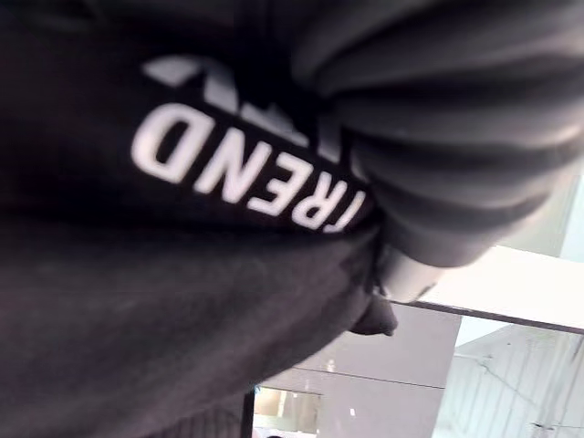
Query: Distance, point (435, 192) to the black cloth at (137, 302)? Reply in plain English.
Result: It's about 6.7cm.
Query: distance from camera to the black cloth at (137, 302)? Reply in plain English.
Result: 5.7cm.
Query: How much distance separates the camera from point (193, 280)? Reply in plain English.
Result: That's 6.2cm.
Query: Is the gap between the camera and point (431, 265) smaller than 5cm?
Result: No.
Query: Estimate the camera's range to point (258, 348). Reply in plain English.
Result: Roughly 8.4cm from the viewpoint.
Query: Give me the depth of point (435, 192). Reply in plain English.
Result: Estimated at 6.0cm.
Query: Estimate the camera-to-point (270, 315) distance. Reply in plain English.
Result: Looks like 8.0cm.
